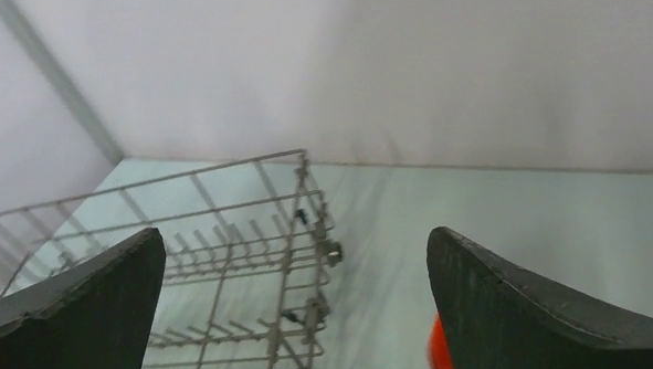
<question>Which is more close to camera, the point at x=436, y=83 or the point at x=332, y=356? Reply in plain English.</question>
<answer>When the point at x=436, y=83 and the point at x=332, y=356 are compared by distance to the camera, the closer is the point at x=332, y=356.</answer>
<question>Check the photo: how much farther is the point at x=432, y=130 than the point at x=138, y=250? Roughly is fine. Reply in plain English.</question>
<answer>Behind the point at x=138, y=250, at a greater camera distance, sits the point at x=432, y=130, by 0.55 m.</answer>
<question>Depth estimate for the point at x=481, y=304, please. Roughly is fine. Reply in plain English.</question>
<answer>From the viewpoint of this photo, the point at x=481, y=304 is 0.11 m away.</answer>
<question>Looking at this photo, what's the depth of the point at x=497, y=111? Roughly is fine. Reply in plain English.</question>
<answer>The distance from the camera to the point at x=497, y=111 is 0.61 m.</answer>
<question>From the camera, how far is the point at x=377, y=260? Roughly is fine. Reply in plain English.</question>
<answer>Relative to the camera, the point at x=377, y=260 sits at a depth of 0.61 m.</answer>
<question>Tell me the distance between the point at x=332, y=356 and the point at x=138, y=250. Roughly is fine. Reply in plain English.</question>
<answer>The straight-line distance between the point at x=332, y=356 and the point at x=138, y=250 is 0.44 m.</answer>
